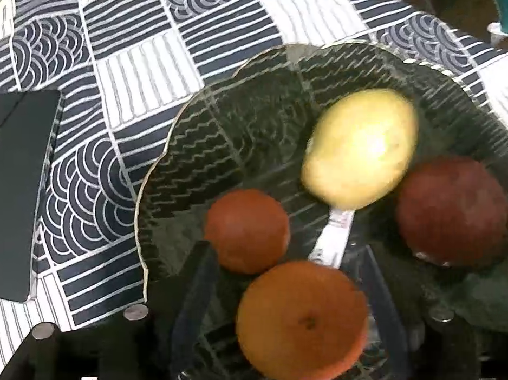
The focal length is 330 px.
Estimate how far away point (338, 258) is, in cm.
20.2
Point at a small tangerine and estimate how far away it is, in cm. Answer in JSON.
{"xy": [246, 239], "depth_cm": 16.3}
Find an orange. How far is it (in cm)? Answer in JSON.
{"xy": [300, 322], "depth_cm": 13.4}
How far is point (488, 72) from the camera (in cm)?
25.3
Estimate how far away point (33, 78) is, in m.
0.207
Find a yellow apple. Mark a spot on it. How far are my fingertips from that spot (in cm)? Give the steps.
Where the fingertips would meet: at (286, 248), depth ≈ 13.1 cm
Yellow apple: at (359, 146), depth ≈ 17.0 cm
Forward = object depth − fingertip depth = 17.0 − 13.1 = 3.9 cm
Right of the fingertips ≈ 3.8 cm
Down from the fingertips ≈ -4.3 cm
Distance = √(forward² + right² + down²) = √(3.9² + 3.8² + (-4.3)²) = 6.9 cm
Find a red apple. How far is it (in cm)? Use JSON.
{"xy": [451, 211], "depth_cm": 16.3}
